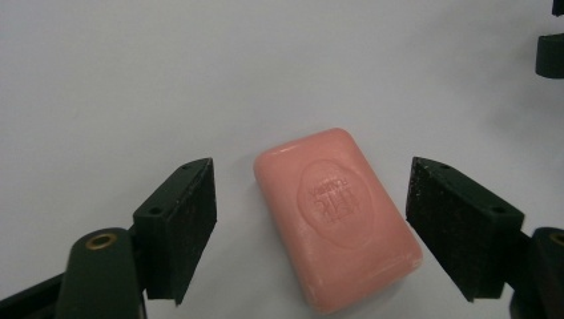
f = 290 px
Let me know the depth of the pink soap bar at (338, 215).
Its depth is about 12.3 centimeters.
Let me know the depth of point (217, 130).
Its depth is about 17.6 centimeters.
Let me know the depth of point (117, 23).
Its depth is about 22.0 centimeters.
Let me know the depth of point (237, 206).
Its depth is about 15.4 centimeters.
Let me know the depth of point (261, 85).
Its depth is about 19.4 centimeters.
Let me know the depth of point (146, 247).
Its depth is about 6.7 centimeters.
